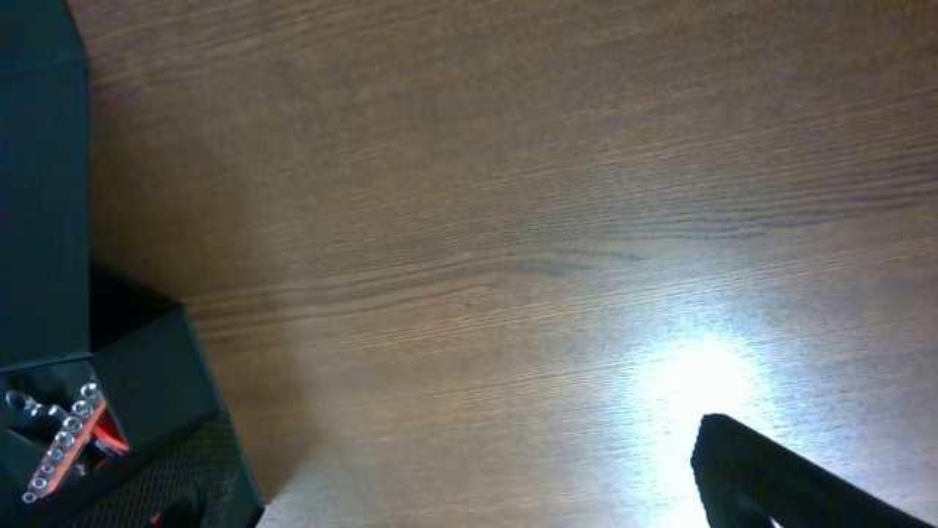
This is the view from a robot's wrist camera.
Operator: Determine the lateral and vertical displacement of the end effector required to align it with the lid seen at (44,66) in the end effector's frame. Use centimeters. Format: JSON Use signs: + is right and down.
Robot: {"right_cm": -26, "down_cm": -6}
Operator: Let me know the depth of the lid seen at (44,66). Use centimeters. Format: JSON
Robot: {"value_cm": 29}
